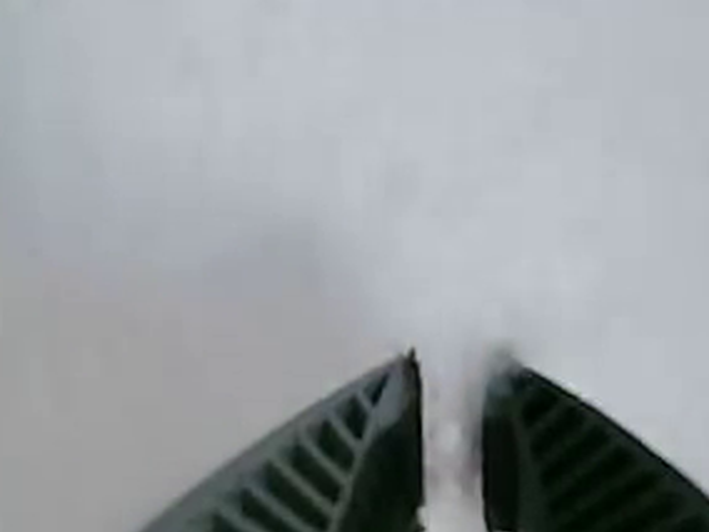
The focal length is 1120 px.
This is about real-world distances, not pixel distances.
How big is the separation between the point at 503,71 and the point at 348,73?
0.076ft

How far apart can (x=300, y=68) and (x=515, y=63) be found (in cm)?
3.2

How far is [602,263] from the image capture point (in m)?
0.158

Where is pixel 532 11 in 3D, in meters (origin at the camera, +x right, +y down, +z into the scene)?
(0.026, -0.038, 0.164)

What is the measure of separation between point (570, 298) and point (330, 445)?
2.07 inches

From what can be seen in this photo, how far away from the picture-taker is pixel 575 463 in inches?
4.48

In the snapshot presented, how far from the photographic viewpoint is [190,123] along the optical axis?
0.169 metres

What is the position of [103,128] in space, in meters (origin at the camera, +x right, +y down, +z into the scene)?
(-0.037, -0.020, 0.171)

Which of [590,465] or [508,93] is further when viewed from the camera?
[508,93]

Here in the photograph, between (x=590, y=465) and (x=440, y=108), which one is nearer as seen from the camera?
(x=590, y=465)

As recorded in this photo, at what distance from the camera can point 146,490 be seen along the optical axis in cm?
16.2

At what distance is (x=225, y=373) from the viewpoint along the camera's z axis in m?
0.163

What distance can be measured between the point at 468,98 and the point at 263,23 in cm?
3.3

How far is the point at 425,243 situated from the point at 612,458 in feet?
0.184

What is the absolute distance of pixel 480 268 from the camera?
160 mm

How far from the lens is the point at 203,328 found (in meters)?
0.164

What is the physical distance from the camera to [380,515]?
11.5 centimetres

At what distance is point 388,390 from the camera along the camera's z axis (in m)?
0.128

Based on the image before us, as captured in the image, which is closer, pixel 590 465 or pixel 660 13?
pixel 590 465

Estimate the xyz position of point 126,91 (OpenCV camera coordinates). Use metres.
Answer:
(-0.034, -0.026, 0.171)
